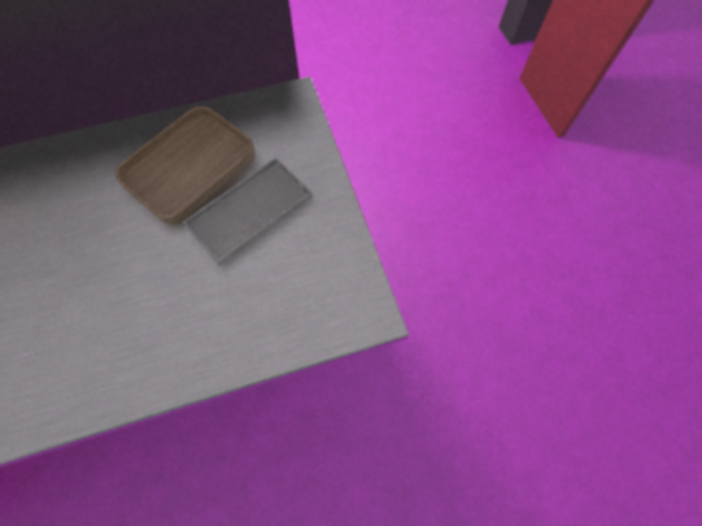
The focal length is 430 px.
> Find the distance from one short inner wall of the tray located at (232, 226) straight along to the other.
20.3 centimeters
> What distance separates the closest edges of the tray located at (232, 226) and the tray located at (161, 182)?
1.3 centimeters
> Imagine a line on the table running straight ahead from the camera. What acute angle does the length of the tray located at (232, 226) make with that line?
48°
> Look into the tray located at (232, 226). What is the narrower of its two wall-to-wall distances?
9.9 centimeters
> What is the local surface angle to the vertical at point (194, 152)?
90°
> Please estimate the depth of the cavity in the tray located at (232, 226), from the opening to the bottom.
1.1 centimeters
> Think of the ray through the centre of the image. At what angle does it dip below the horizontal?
66°
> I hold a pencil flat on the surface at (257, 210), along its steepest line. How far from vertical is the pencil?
90°
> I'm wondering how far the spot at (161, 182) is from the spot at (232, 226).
17.4 centimeters
